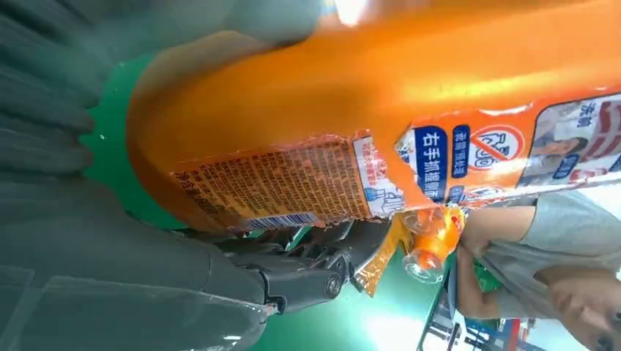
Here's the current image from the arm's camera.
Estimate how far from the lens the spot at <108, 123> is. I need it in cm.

17.6 cm

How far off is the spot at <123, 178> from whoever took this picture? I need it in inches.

7.3 in

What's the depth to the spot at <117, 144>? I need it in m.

0.181 m

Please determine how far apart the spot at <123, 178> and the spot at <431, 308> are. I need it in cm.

70.9 cm

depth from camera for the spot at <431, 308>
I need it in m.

0.706 m

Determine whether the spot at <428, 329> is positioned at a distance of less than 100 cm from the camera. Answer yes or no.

yes

